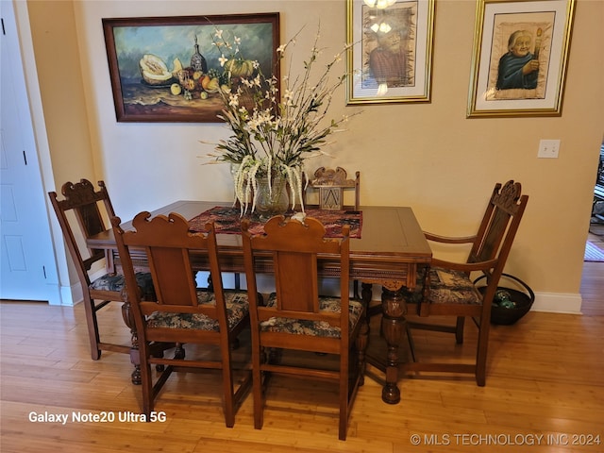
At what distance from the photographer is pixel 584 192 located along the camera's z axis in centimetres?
262

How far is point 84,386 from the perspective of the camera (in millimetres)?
2090

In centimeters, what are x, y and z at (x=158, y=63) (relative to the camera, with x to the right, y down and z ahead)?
(-101, -115, 281)

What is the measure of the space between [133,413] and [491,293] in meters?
1.80

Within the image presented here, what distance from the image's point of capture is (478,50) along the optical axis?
250 cm

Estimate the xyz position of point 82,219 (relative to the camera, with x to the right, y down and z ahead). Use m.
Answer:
(-1.21, -0.04, 2.21)

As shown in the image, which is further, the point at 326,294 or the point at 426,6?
the point at 326,294

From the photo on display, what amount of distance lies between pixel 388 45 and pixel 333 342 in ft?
6.32

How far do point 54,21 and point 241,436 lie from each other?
9.53 ft

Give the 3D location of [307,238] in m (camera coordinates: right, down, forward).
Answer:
(0.02, 0.04, 1.43)

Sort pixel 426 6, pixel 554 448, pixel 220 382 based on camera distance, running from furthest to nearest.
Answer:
1. pixel 426 6
2. pixel 220 382
3. pixel 554 448

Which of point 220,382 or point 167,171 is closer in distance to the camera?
point 220,382

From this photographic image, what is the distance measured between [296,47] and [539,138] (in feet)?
5.55

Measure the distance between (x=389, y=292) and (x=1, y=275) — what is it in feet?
9.93

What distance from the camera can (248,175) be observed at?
201cm

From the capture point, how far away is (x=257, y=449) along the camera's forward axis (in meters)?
1.66

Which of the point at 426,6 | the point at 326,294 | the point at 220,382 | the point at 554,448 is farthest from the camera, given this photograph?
the point at 326,294

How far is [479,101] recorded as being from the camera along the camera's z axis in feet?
8.45

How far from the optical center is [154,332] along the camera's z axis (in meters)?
1.76

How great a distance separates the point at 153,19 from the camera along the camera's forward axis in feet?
8.98

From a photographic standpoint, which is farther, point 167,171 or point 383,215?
point 167,171

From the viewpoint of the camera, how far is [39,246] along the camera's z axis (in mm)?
2973

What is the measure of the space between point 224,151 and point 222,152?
0.7 inches
